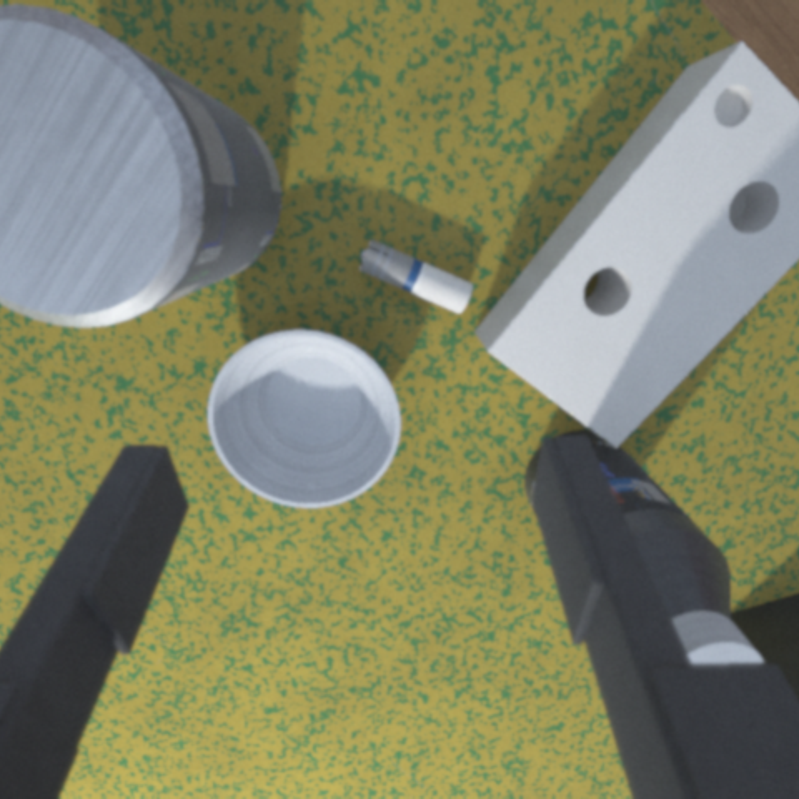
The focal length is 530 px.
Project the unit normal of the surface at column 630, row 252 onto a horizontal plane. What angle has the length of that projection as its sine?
0°

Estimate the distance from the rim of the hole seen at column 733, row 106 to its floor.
0.6 cm

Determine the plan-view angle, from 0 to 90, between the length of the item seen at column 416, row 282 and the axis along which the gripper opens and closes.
24°

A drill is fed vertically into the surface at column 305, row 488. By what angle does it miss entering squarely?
65°

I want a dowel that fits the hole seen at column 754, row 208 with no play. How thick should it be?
1.9 cm

